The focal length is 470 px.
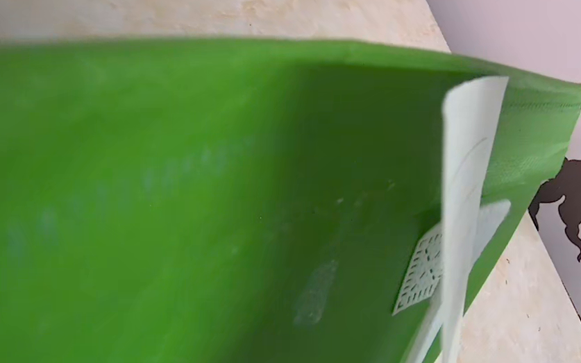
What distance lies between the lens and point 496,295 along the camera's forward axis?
19.83 inches

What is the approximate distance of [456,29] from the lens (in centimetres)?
78.1

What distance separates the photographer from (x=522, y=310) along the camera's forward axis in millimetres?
527

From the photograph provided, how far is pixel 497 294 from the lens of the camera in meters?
0.504

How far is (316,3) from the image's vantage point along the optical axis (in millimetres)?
516
